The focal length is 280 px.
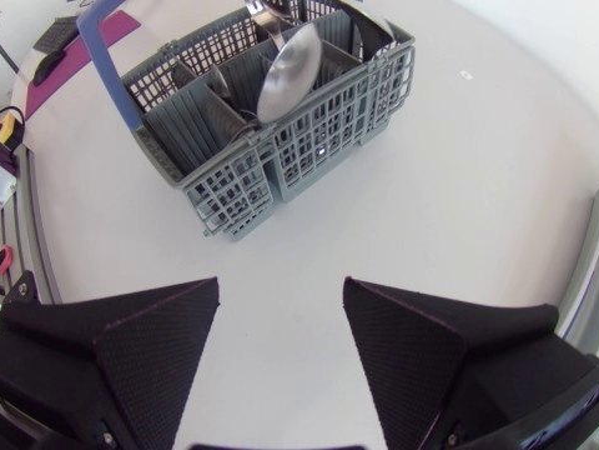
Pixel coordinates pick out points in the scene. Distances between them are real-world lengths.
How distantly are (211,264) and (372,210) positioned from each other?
0.157 metres

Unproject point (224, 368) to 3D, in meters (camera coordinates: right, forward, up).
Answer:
(-0.063, 0.216, -0.124)

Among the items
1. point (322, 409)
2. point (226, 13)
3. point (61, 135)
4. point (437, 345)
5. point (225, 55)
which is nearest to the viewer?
point (437, 345)

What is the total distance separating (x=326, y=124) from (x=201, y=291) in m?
0.152

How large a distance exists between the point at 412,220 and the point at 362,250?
5.8cm

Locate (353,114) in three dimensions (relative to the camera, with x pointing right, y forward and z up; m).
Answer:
(0.044, 0.213, 0.088)

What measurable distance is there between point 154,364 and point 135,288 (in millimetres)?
220

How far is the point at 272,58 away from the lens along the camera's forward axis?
7.82 inches

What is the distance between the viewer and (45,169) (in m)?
0.313

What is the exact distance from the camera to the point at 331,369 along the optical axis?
0.213 meters

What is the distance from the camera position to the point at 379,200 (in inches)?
10.35

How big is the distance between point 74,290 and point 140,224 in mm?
120

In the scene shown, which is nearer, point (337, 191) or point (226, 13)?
point (337, 191)

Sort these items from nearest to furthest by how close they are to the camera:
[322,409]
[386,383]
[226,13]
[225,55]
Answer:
[386,383]
[322,409]
[225,55]
[226,13]

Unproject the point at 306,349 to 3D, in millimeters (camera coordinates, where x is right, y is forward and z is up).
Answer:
(7, 220, -103)

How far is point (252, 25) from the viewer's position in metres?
0.231

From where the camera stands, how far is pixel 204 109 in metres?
0.196

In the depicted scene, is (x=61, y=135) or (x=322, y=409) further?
(x=61, y=135)

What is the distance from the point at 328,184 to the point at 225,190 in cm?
12.1

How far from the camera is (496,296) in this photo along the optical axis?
22.1cm

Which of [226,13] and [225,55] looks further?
[226,13]

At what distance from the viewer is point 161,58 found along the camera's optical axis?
7.81 inches

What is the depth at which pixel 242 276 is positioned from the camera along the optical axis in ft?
0.801
